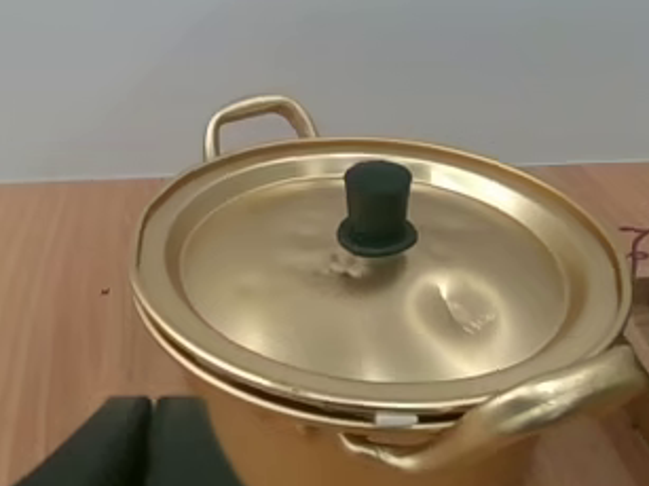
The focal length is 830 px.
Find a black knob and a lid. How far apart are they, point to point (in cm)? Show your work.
Black knob: pixel (377, 229), depth ≈ 27.6 cm
Lid: pixel (347, 273), depth ≈ 27.1 cm
Difference across the image ≈ 1.8 cm
Depth difference = 27.6 - 27.1 = 0.5 cm
Total distance = sqrt(difference across the image^2 + depth difference^2) = sqrt(1.8^2 + 0.5^2) = 1.9 cm
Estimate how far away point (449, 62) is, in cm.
46.7
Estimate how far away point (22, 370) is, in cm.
34.6
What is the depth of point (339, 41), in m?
0.456
